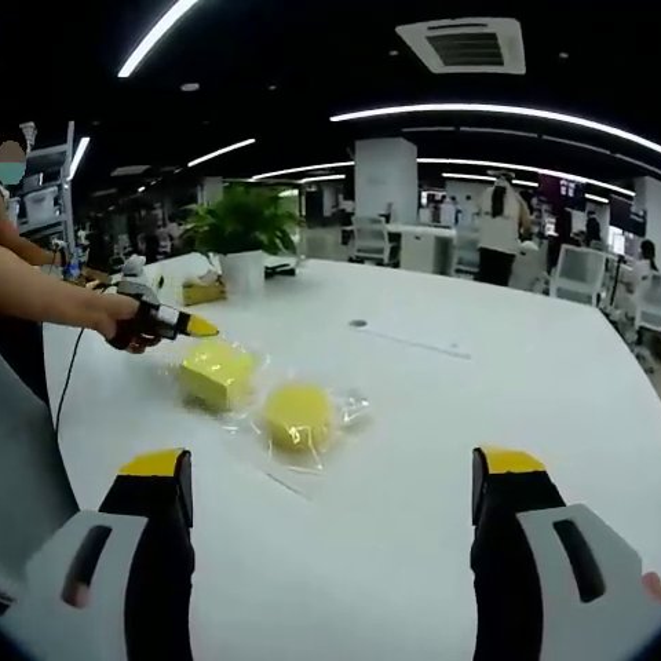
### If two balls were rolled at equal speed straight from the camera, one to the potted plant and one to the round yellow silicone block at [298, 412], which object would be hit later, the potted plant or the round yellow silicone block at [298, 412]?
the potted plant

### Relative to the round yellow silicone block at [298, 412], does the potted plant belong to the background or the foreground of the shot?
the background

